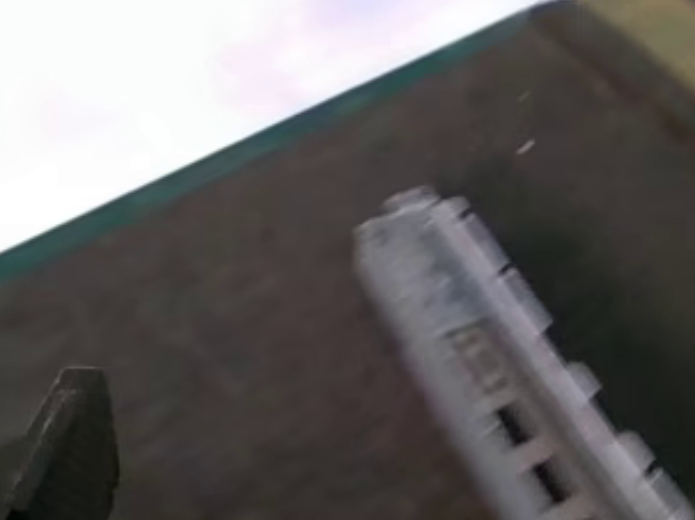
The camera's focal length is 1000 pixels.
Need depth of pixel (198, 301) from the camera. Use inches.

~12.6 inches.

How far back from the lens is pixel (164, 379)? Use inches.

~11.9 inches.

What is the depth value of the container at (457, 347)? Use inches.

~12.1 inches.

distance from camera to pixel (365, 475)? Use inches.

~11.3 inches.

